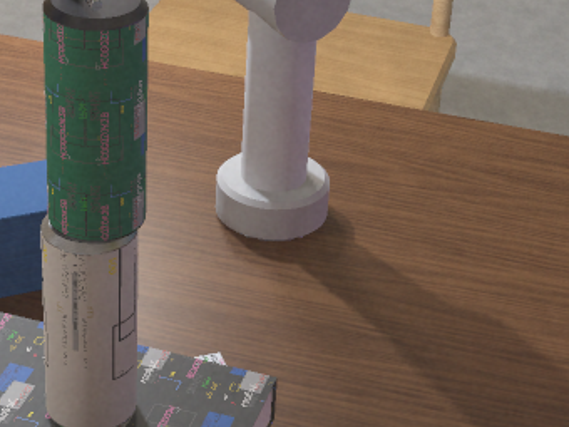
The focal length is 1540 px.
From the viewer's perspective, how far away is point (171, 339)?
1061 mm

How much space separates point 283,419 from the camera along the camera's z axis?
99.7 cm

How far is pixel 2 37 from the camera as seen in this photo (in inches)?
56.09

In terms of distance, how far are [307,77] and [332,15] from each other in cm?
5.5

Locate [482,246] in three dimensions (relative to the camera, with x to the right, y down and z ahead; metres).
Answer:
(0.152, 0.026, 1.179)

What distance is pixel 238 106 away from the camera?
1.342m

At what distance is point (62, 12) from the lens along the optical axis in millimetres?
764

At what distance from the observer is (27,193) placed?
1083 mm

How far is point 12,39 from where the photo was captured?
142.3 cm

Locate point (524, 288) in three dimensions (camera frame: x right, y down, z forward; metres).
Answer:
(0.177, 0.056, 1.135)

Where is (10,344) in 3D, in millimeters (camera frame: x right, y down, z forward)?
(-171, 81, 972)

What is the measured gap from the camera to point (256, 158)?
1151 mm

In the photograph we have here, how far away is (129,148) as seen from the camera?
80.5cm
